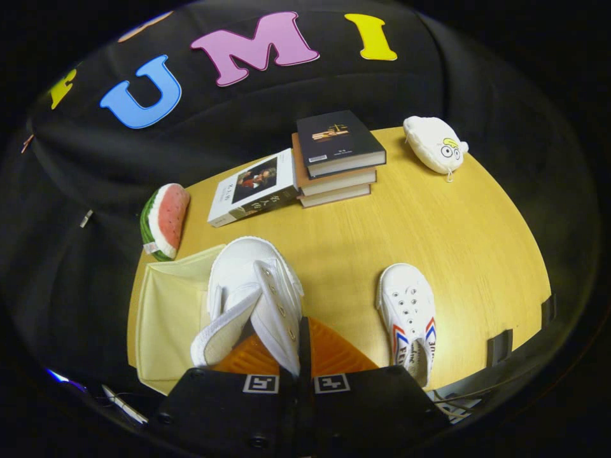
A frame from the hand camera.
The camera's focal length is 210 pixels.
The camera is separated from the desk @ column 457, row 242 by 12.9 inches.
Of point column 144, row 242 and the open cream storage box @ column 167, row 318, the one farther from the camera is point column 144, row 242.
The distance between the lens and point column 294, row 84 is 21.5 inches.
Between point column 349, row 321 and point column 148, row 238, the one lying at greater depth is point column 148, row 238.
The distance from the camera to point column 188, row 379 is 2.0 inches.
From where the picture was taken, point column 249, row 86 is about 20.6 inches away.
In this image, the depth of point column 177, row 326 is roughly 12.0 inches.
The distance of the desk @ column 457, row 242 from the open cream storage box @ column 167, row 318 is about 22.9 inches.
